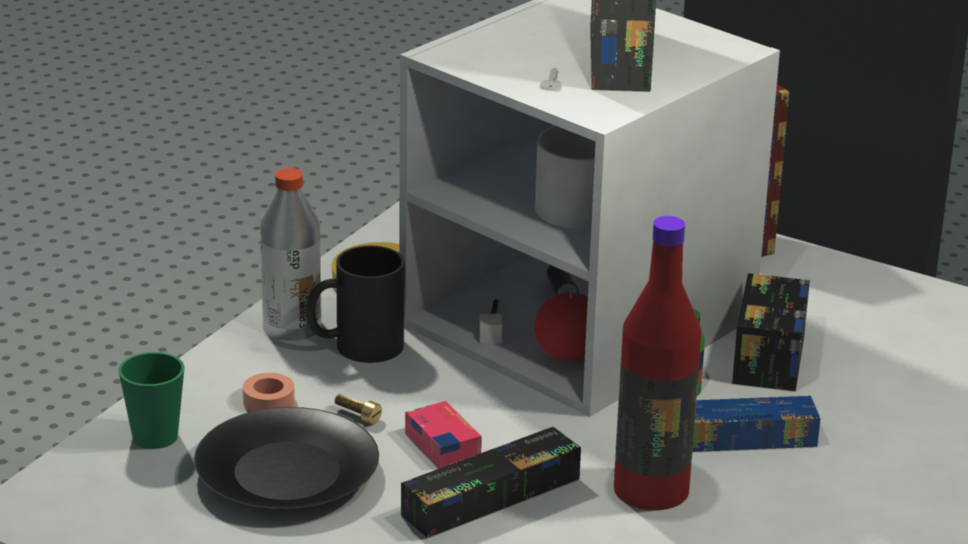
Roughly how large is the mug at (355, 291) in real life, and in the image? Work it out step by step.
Physical size ≈ 12.4 cm
Opposite edges: (355, 247), (355, 360)
Apparent size = 360 - 247 = 113 px
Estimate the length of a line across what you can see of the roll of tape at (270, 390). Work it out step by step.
Physical size ≈ 5.4 cm
Opposite edges: (242, 393), (294, 388)
Apparent size = √((294 - 242)² + (393 - 388)²) = 52 px
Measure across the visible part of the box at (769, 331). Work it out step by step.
Physical size ≈ 7.2 cm
Opposite edges: (736, 328), (804, 335)
Apparent size = √((804 - 736)² + (335 - 328)²) = 68 px
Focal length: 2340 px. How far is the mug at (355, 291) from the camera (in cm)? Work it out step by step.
Depth = focal length × physical size / apparent size = 2340 × 12.4 / 113 = 256.8 cm
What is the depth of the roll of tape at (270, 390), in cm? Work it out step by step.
Depth = focal length × physical size / apparent size = 2340 × 5.4 / 52 = 243.0 cm
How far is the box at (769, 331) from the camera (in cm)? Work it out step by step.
Depth = focal length × physical size / apparent size = 2340 × 7.2 / 68 = 247.8 cm
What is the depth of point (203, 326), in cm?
416.0
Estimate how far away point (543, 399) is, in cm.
249.2
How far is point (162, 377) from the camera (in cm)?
240.7
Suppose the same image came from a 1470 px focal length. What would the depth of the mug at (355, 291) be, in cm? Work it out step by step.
Depth = focal length × physical size / apparent size = 1470 × 12.4 / 113 = 161.3 cm
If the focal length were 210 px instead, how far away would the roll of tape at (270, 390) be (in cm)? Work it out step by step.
Depth = focal length × physical size / apparent size = 210 × 5.4 / 52 = 21.8 cm
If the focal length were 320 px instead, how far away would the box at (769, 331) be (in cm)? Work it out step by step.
Depth = focal length × physical size / apparent size = 320 × 7.2 / 68 = 33.9 cm
